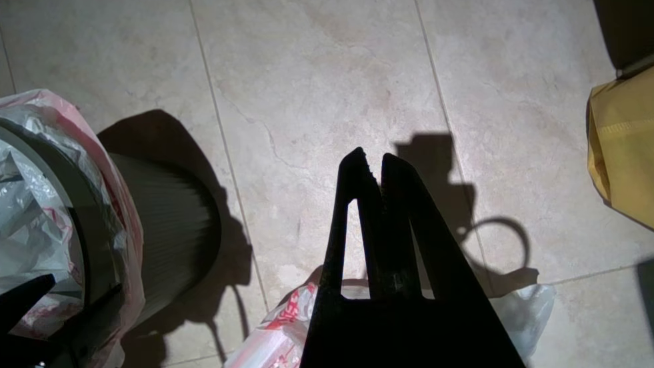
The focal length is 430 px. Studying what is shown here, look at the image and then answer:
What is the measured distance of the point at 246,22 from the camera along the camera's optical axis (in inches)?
23.79

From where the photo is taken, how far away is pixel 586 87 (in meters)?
0.525

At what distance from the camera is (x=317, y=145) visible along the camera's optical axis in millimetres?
589

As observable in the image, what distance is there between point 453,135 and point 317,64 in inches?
8.11

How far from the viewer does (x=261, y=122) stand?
60.3 centimetres

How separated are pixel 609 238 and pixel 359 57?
399 millimetres

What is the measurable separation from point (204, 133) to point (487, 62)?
398mm

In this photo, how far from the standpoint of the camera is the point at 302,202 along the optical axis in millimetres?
595

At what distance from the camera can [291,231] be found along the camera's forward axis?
1.965 feet

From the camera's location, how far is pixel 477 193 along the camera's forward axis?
1.813 ft

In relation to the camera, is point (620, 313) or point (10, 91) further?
point (10, 91)

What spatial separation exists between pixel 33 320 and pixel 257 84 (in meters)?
0.374

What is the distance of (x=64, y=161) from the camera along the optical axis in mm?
356

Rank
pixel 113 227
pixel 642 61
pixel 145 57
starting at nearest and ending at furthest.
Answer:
pixel 113 227 < pixel 642 61 < pixel 145 57

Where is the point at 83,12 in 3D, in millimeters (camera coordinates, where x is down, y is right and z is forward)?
(-254, -360, 647)

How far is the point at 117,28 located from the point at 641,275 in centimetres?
79.0

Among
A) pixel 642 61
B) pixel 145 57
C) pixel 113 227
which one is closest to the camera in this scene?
pixel 113 227

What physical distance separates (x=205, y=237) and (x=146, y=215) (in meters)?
0.139

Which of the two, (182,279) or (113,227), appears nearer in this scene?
(113,227)

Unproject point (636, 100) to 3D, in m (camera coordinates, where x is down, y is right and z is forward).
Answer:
(-0.085, 0.314, 0.418)

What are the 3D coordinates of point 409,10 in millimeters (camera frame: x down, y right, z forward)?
(-231, 109, 564)

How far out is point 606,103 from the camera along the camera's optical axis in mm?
468

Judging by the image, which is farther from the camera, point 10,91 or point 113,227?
point 10,91
